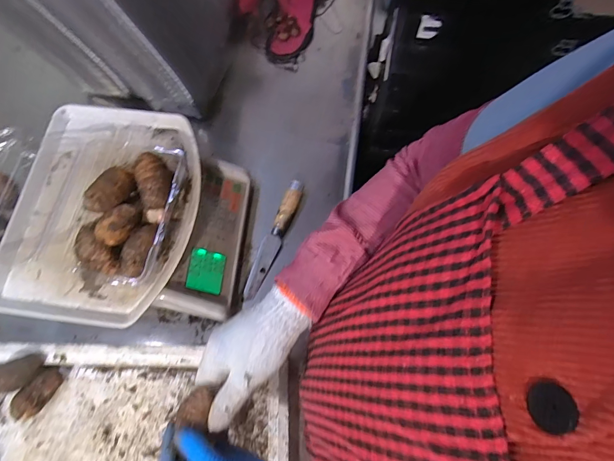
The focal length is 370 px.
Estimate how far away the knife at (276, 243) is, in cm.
57.8
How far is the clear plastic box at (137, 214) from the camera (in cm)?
44.2
